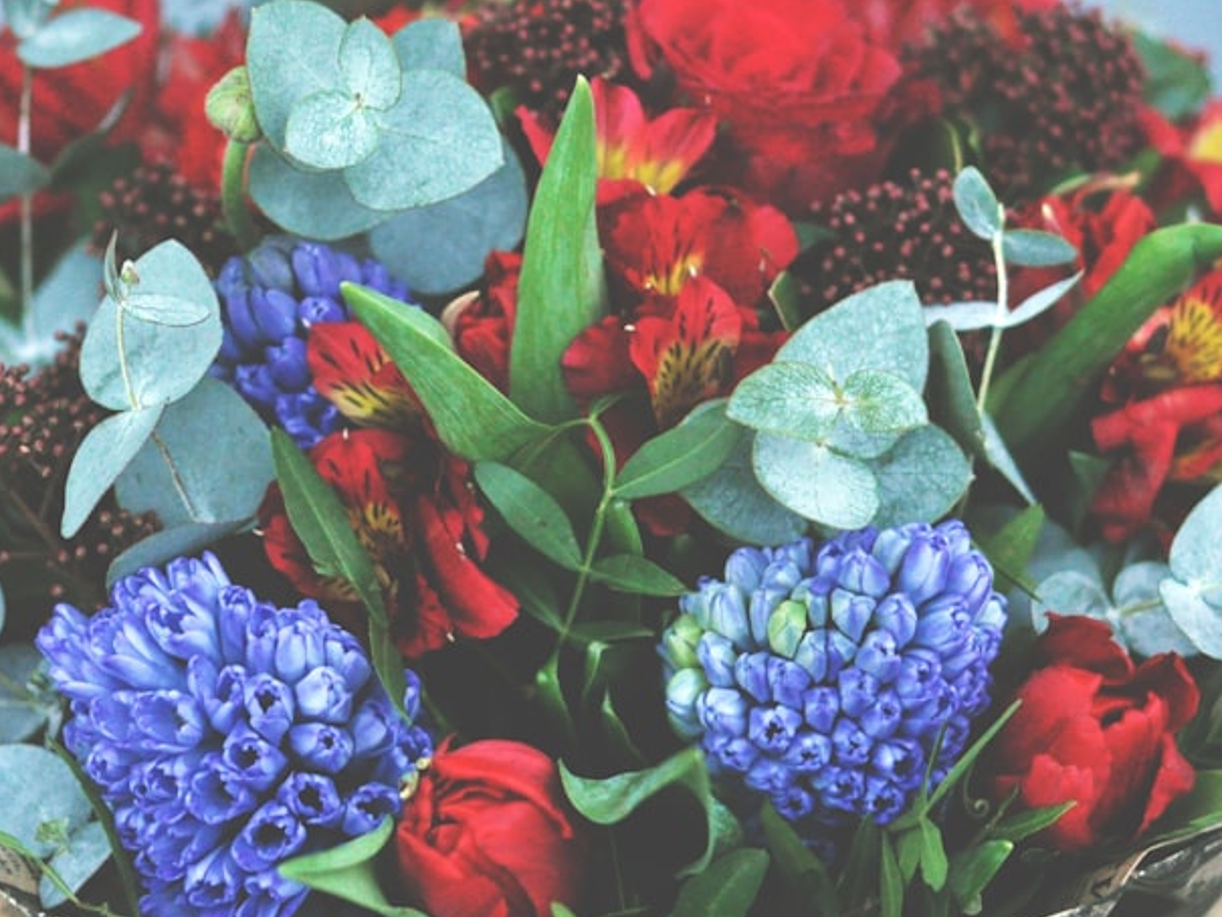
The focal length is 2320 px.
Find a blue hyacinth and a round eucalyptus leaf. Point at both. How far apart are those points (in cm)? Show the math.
Blue hyacinth: at (225, 744), depth ~ 42.6 cm
Round eucalyptus leaf: at (429, 144), depth ~ 45.5 cm
Gap across the image ~ 12.0 cm
Depth gap = 45.5 - 42.6 = 2.9 cm
Straight-line distance = sqrt(gap across the image**2 + depth gap**2) = sqrt(12.0**2 + 2.9**2) = 12.3 cm
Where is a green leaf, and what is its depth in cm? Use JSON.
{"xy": [560, 265], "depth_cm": 44.3}
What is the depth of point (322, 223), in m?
0.470
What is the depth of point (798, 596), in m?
0.437
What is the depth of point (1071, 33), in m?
0.556
